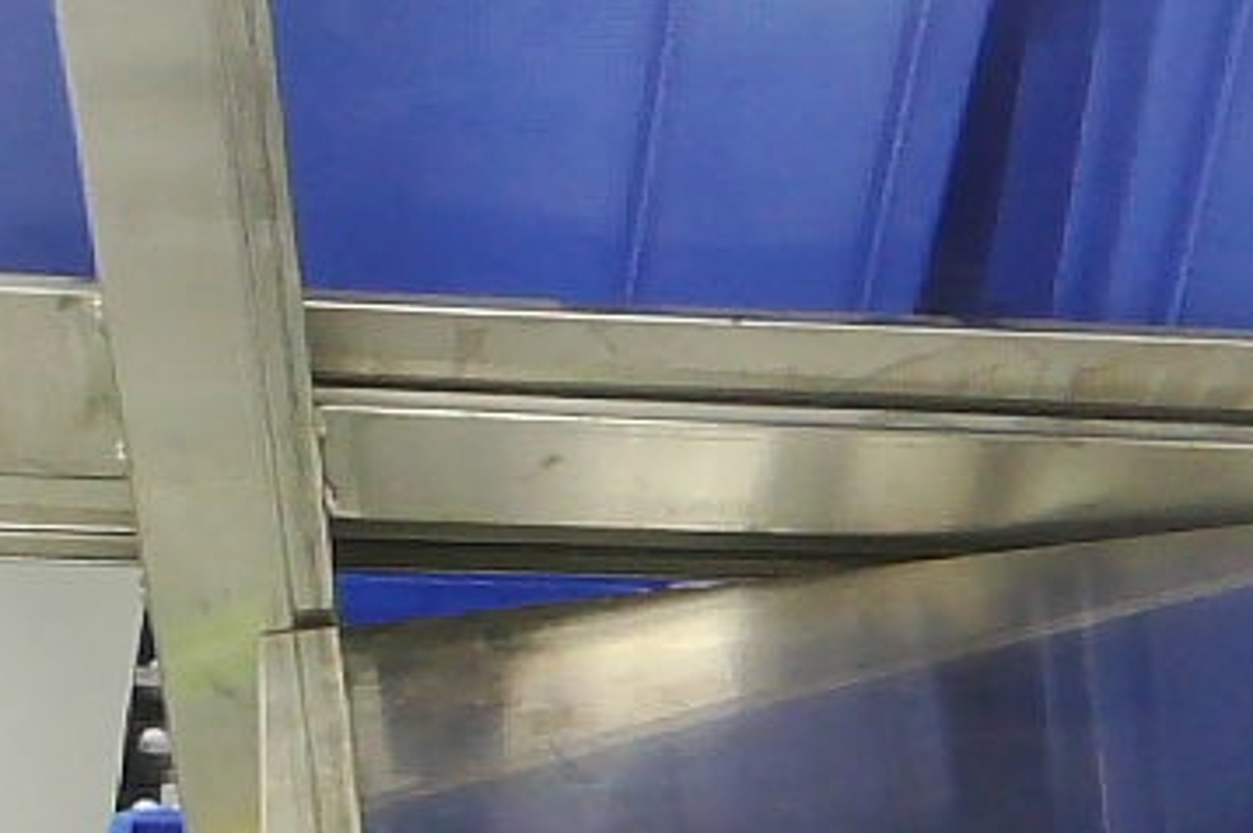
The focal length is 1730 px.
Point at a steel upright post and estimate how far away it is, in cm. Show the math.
Position in the image: (204, 348)
Edge pixels: (124, 411), (308, 385)
Size in the image = √((308 − 124)² + (411 − 385)²) = 186 px
Physical size ≈ 5.9 cm
Distance = focal length × physical size ÷ size in the image = 1730 × 5.9 ÷ 186 = 54.9 cm
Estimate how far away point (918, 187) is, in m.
0.69
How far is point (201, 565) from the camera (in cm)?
57.1
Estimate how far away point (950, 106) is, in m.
0.68
